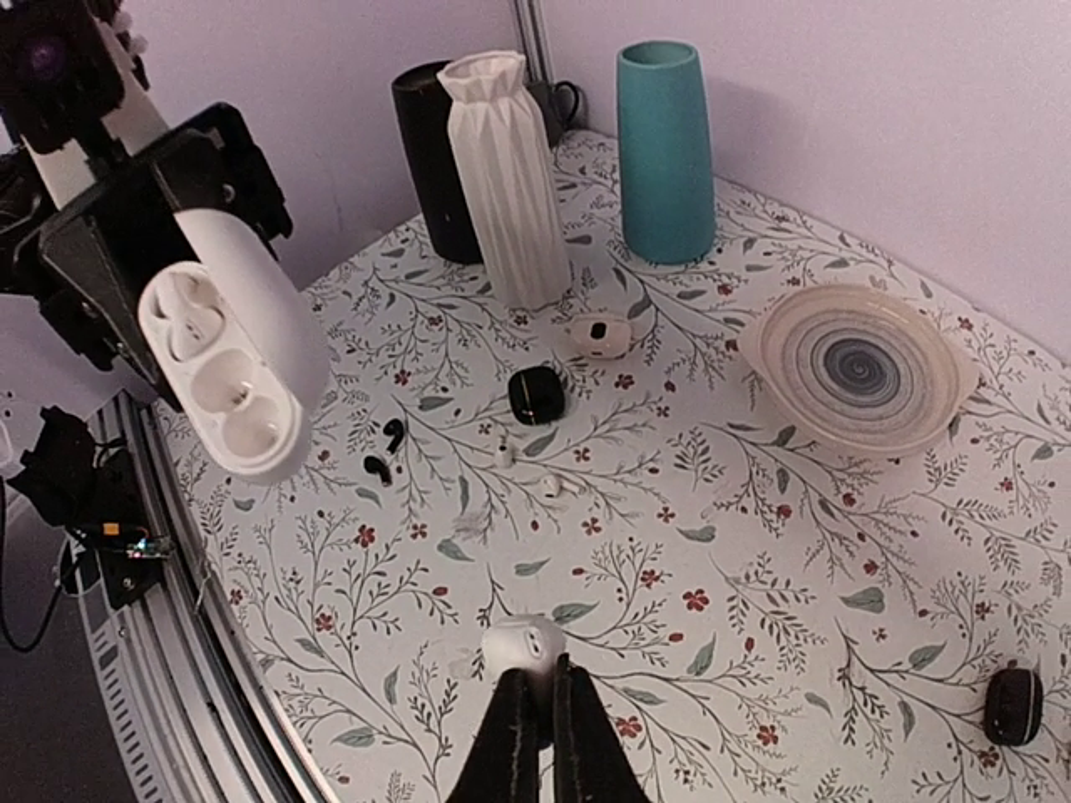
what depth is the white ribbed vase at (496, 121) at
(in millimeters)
Roughly 404 mm
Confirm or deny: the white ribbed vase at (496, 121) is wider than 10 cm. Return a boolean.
False
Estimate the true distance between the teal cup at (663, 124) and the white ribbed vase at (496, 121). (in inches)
Roughly 5.7 in
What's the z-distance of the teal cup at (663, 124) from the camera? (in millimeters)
Roughly 442 mm
